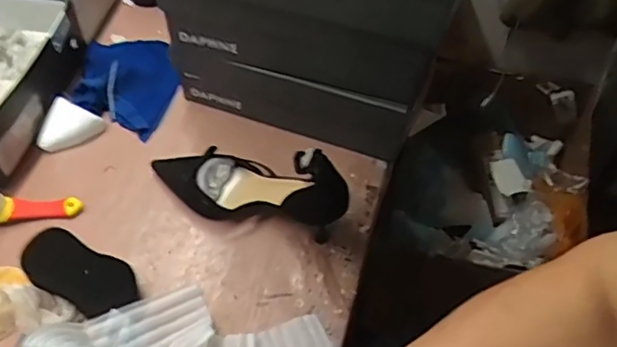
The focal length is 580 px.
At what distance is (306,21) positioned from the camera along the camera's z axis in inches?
22.93

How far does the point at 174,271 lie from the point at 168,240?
3.8cm

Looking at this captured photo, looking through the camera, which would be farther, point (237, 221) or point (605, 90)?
point (605, 90)

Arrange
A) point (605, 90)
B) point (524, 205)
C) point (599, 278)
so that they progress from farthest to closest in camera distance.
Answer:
point (605, 90) > point (524, 205) > point (599, 278)

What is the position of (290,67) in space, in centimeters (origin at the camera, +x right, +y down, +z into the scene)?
(-2.3, -11.8, 65.7)

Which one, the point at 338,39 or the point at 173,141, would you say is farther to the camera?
the point at 173,141

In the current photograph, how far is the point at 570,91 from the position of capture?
1.196 m

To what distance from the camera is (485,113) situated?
47.93 inches

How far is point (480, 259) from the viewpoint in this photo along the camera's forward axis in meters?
0.957

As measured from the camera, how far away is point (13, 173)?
698mm

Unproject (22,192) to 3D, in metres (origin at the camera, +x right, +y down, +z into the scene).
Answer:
(-0.358, 0.024, 0.701)

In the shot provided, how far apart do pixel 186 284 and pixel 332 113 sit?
0.261 meters

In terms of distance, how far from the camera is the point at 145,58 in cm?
79.2

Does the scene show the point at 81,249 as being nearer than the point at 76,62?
Yes

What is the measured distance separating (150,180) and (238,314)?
0.214 m

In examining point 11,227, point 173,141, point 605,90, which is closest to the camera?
point 11,227

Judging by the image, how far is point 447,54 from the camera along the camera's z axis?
1169 mm

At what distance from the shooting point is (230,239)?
2.183 ft

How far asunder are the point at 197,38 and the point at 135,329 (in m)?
0.332

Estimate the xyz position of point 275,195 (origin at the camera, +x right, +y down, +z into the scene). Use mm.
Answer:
(-38, 25, 635)

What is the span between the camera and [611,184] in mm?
1380

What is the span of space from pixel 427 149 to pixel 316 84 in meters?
0.559

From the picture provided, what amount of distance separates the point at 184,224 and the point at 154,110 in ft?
0.583
